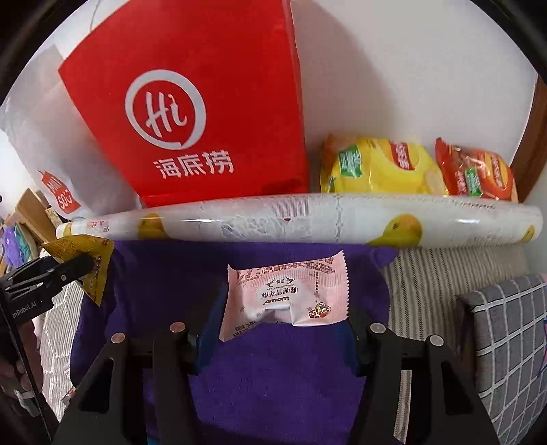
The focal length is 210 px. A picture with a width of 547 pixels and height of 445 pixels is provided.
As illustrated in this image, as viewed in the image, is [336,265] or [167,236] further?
[167,236]

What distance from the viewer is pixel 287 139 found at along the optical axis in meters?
0.164

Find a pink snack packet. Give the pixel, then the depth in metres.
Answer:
(287, 294), 0.102 metres

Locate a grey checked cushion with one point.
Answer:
[506,325]

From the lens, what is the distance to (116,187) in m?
0.234

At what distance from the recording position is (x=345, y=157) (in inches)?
8.66

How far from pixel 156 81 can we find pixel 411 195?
0.239m

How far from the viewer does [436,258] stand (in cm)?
19.4

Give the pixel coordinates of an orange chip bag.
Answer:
[475,171]

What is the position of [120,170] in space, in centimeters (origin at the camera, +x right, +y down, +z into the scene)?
(-19.7, -7.8, 20.0)

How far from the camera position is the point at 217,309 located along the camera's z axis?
0.286 ft

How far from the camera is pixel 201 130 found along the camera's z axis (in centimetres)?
15.6

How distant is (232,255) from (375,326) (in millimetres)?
154

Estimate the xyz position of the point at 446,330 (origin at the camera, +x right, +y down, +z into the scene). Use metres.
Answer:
(0.175, 0.101, 0.148)

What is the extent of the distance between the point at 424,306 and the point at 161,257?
292mm

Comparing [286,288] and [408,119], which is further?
[408,119]

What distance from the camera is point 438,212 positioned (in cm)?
15.2

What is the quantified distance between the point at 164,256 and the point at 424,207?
27.0cm

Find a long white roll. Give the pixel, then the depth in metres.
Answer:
(308, 219), 0.171 metres

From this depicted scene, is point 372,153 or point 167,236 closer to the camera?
point 167,236

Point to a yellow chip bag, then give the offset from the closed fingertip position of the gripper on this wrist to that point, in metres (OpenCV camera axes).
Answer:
(379, 168), offset (0.115, -0.110, 0.082)

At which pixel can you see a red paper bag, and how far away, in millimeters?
[205, 103], 134 millimeters

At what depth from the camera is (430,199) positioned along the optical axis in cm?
15.7
